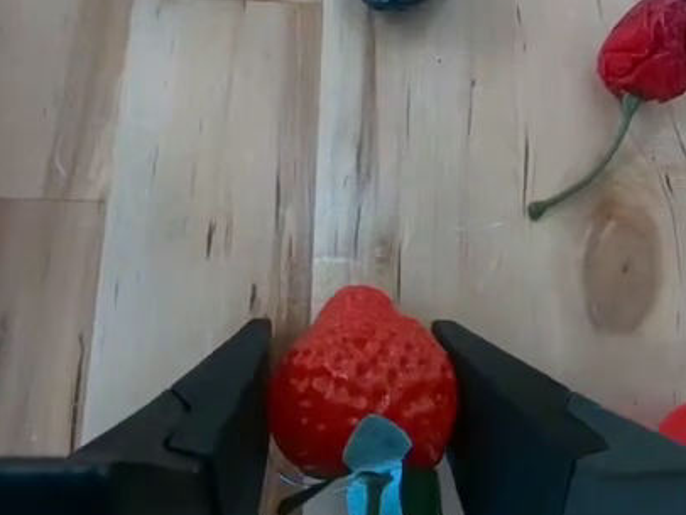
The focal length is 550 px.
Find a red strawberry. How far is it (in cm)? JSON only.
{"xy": [365, 365], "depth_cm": 8.4}
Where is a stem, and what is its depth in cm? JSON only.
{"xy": [632, 100], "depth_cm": 11.8}
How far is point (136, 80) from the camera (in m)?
0.121
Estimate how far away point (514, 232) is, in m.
0.117
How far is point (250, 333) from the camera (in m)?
0.098
